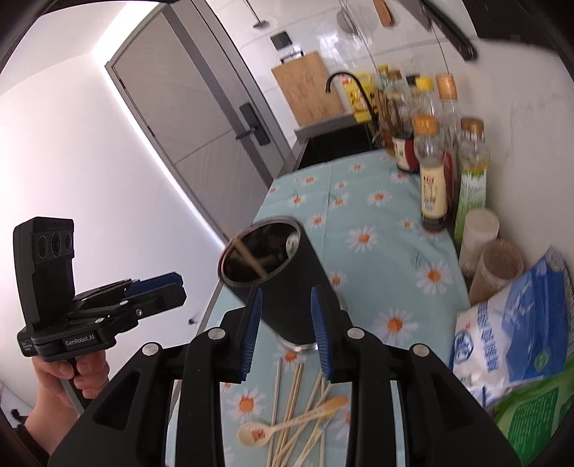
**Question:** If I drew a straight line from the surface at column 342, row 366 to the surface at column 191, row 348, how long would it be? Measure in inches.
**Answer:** 2.1 inches.

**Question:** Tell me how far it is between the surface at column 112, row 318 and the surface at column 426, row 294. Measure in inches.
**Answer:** 14.1 inches.

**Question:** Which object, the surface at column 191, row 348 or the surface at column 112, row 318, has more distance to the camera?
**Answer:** The surface at column 112, row 318.

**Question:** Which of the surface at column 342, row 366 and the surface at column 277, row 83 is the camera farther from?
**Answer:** The surface at column 277, row 83.

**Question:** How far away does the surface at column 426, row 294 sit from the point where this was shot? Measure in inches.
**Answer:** 10.4 inches.

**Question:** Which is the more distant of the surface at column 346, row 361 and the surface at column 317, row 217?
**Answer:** The surface at column 317, row 217.

